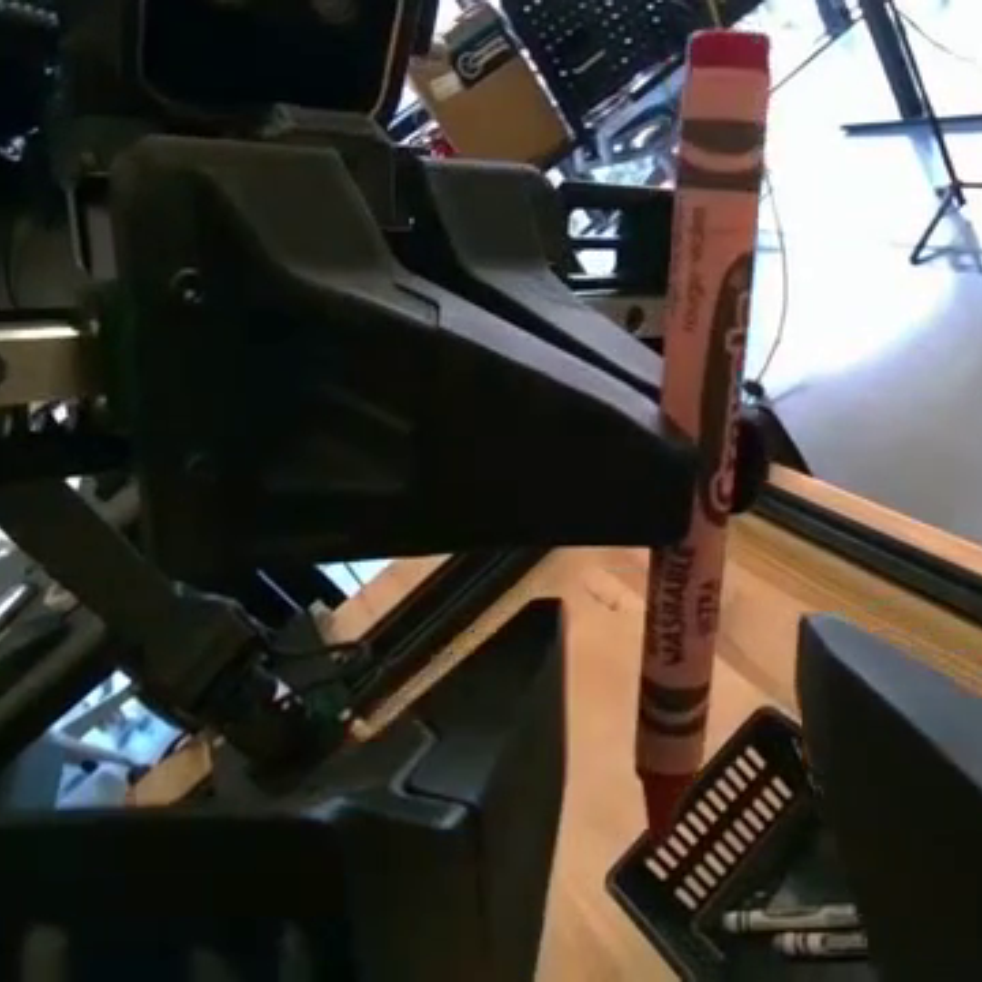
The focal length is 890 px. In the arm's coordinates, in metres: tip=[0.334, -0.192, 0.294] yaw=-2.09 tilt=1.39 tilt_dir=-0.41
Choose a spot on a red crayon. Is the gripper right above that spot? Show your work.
Red crayon: at (724, 110)
Where the gripper would land: (708, 642)
Offset right in the picture: about 0.029 m
Offset up in the picture: about 0.011 m
Picture right, in the arm's axes = (cos(yaw), sin(yaw)) = (cos(-2.09), sin(-2.09)) = (-0.496, -0.868)
Picture up, in the arm's axes = (-sin(yaw), cos(yaw)) = (0.868, -0.496)
Move = offset right * picture right + offset up * picture up = 0.029 * (-0.496, -0.868) + 0.011 * (0.868, -0.496) = (-0.005, -0.031) m
Goal = tip + move = (0.334, -0.192) + (-0.005, -0.031) = (0.329, -0.223) m
Length of the move = sqrt((-0.005)^2 + (-0.031)^2) = 0.031 m
Lined up (within 0.02 m)? 0.031 >= 0.02, so no
